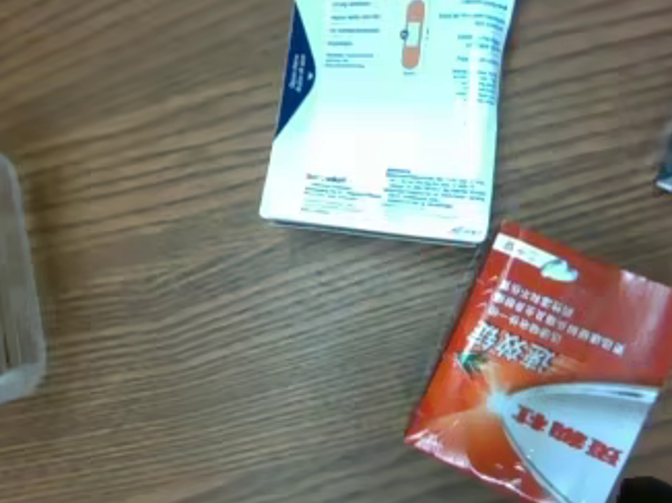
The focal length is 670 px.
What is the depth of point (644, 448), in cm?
25.0
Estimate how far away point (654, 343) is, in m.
0.222
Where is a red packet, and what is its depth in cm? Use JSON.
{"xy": [569, 332], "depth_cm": 22.8}
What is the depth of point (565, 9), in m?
0.260
